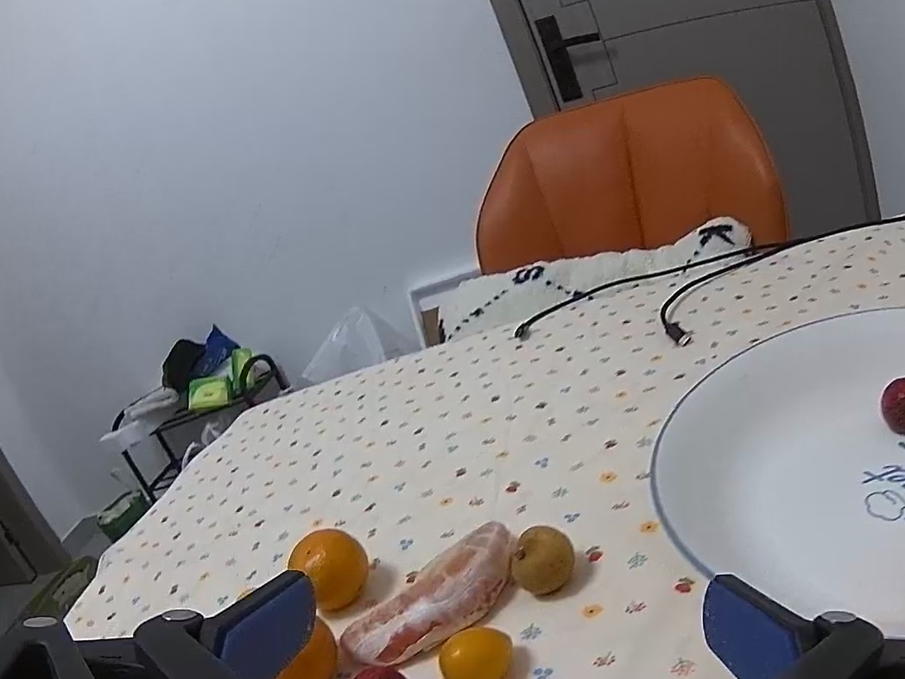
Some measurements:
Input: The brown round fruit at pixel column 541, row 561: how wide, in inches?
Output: about 0.9 in
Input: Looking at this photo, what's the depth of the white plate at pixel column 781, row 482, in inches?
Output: about 9.9 in
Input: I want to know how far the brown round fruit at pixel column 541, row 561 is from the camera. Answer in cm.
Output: about 24.7 cm
